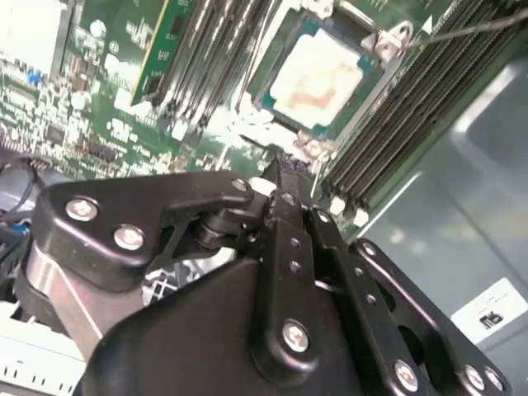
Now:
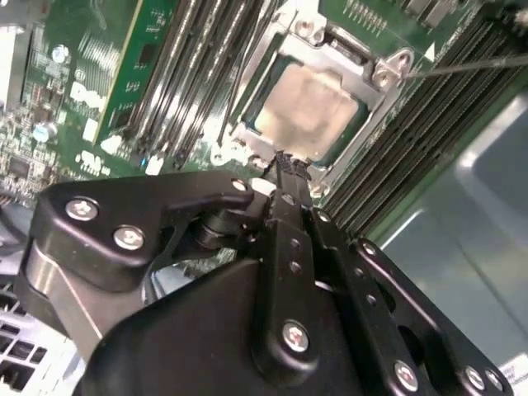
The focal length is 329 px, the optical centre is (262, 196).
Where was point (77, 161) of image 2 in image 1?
[108, 128]
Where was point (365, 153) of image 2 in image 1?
[368, 120]
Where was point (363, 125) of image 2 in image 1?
[367, 93]
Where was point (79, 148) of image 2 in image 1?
[110, 116]
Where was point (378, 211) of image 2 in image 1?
[380, 175]
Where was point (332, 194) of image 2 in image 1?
[339, 158]
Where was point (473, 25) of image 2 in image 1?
out of view
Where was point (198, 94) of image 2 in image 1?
[219, 64]
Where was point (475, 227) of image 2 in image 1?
[467, 182]
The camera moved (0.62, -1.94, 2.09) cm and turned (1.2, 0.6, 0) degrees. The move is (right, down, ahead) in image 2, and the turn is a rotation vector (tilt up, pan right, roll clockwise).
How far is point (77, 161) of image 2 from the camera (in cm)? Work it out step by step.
Match in image 1: (108, 128)
Lens distortion: small
Without the rotation = (108, 128) rotated by (-1.2, -0.6, 0) degrees = (104, 135)
Parallax in x = 104 - 77 = 27 px
Pixels from centre = 104 - 262 = -158 px
Depth = (focal length · move right - pixels from centre · move ahead) / parallax = (329 · 0.62 - (-158) · 2.09) / 27 = (203.98 - (-330.22)) / 27 = 534.2 / 27 = 19.8 cm
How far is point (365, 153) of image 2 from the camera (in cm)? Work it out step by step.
Match in image 1: (368, 120)
Lens distortion: small
Without the rotation = (368, 120) rotated by (-1.2, -0.6, 0) degrees = (364, 127)
Parallax in y = 127 - 153 = -26 px
Pixels from centre = 127 - 196 = -69 px
Depth = (focal length · move down - pixels from centre · move ahead) / parallax = (329 · (-1.94) - (-69) · 2.09) / (-26) = (-638.26 - (-144.21)) / (-26) = -494.05 / (-26) = 19.0 cm
